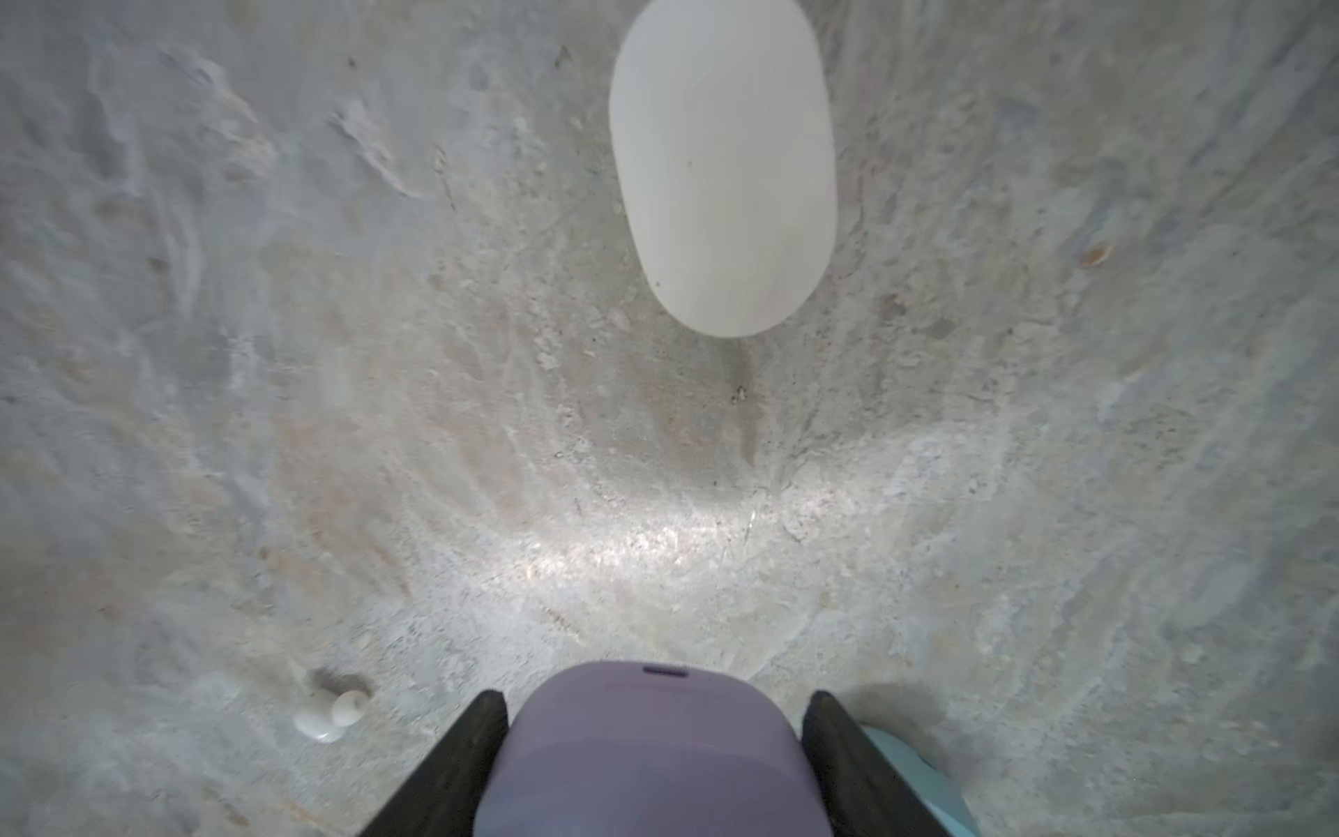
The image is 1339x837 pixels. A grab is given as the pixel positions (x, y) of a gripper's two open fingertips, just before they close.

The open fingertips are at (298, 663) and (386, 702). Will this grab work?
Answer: No

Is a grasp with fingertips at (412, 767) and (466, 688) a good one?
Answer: No

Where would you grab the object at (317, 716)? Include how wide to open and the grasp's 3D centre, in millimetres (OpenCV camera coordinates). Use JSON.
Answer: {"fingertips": [[299, 678], [378, 727]], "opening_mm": 37, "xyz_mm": [-126, 97, 194]}

